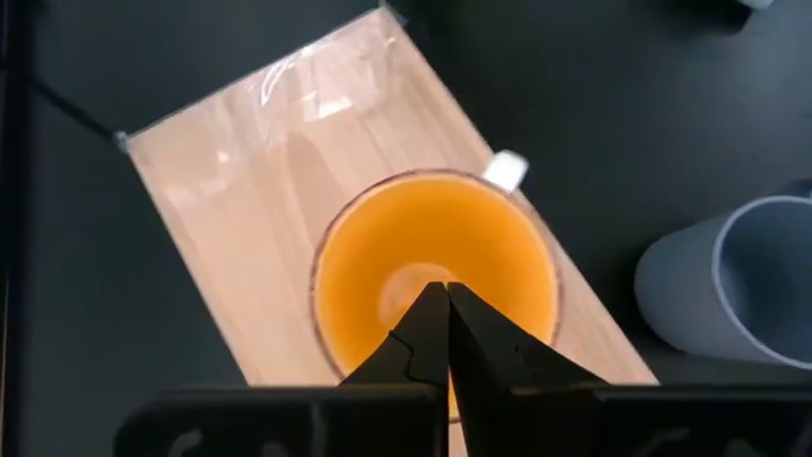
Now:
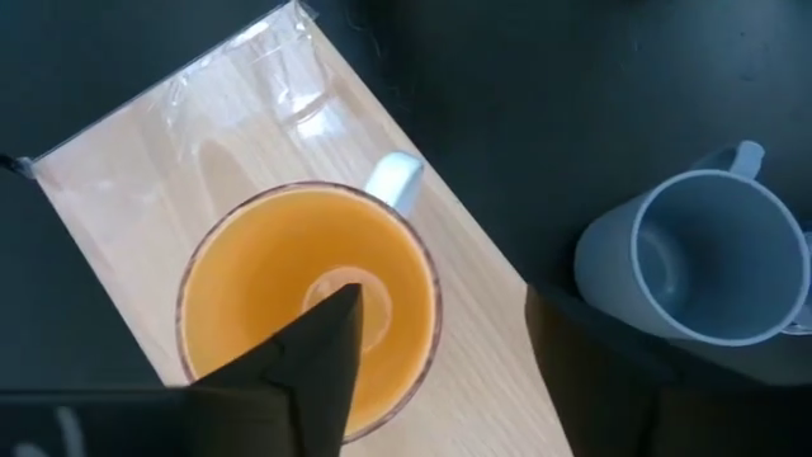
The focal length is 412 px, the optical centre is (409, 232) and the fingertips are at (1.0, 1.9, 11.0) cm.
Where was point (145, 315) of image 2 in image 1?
[224, 297]
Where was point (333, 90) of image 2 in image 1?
[414, 92]
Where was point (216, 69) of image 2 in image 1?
[306, 64]
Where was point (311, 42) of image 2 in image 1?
[397, 46]
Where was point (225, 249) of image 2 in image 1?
[353, 226]
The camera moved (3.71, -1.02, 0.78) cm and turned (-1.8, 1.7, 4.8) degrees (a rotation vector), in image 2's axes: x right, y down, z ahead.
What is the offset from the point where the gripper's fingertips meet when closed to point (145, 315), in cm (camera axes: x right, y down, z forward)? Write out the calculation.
In image 1: (224, 297)
Lens distortion: small
Corrected for the turn = (224, 297) rotated by (1.8, -1.7, -4.8) degrees = (216, 300)
Disparity in x = 216 − 145 = 71 px
Pixels from centre = 216 − 409 = -193 px
Depth = (focal length × move right − pixels from centre × move ahead) ÷ disparity = (412 × 3.71 − (-193) × 0.78) ÷ 71 = (1528.52 − (-150.54)) ÷ 71 = 1679.06 ÷ 71 = 23.6 cm
Right of the camera ≈ -15.3 cm
Down from the camera ≈ 4.8 cm
From the fingertips = (right, down, depth) − fingertips = (-15.3, 4.8, 23.6) − (1.0, 1.9, 11.0) = (-16.3, 2.9, 12.6) cm
Between the fingers? no
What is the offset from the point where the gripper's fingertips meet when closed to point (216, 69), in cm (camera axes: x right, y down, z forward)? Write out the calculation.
In image 1: (306, 64)
Lens distortion: small
Corrected for the turn = (306, 64) rotated by (1.8, -1.7, -4.8) degrees = (277, 57)
Disparity in x = 277 − 216 = 61 px
Pixels from centre = 277 − 409 = -132 px
Depth = (focal length × move right − pixels from centre × move ahead) ÷ disparity = (412 × 3.71 − (-132) × 0.78) ÷ 61 = (1528.52 − (-102.96)) ÷ 61 = 1631.48 ÷ 61 = 26.7 cm
Right of the camera ≈ -12.6 cm
Down from the camera ≈ -10.7 cm
From the fingertips = (right, down, depth) − fingertips = (-12.6, -10.7, 26.7) − (1.0, 1.9, 11.0) = (-13.6, -12.6, 15.7) cm
Between the fingers? no
